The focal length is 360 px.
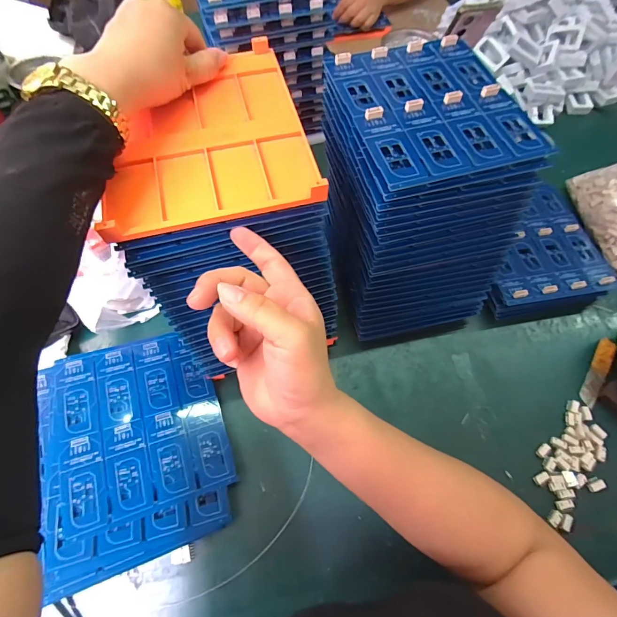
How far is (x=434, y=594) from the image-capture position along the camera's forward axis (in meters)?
0.230

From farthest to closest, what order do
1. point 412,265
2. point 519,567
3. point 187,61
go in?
point 412,265, point 187,61, point 519,567

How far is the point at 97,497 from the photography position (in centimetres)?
35.1

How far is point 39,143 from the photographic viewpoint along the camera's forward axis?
7.98 inches

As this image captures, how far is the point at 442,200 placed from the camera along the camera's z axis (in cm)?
33.1

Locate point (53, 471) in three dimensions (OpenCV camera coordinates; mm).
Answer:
(-254, 163, 356)

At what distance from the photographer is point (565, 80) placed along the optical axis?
2.308 ft

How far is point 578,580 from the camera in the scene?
0.238 m

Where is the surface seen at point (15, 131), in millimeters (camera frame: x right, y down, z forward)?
(-165, -100, 201)

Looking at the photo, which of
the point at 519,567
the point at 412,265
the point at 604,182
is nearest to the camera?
the point at 519,567

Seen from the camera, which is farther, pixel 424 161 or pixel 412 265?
pixel 412 265

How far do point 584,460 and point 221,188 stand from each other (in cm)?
47.5

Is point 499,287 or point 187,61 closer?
point 187,61

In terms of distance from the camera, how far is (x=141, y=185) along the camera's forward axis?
27.3cm

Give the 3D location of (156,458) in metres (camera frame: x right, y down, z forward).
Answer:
(-0.160, 0.159, 0.378)

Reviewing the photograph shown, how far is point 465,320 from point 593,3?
76.9 cm

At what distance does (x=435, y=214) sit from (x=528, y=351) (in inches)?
10.16

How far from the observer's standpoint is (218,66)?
0.323 meters

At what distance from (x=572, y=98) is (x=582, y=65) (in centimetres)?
5.7

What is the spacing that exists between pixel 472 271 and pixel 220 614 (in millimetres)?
435

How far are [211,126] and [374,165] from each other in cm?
14.4

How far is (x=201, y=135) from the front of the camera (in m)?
0.299

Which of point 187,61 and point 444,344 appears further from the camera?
point 444,344
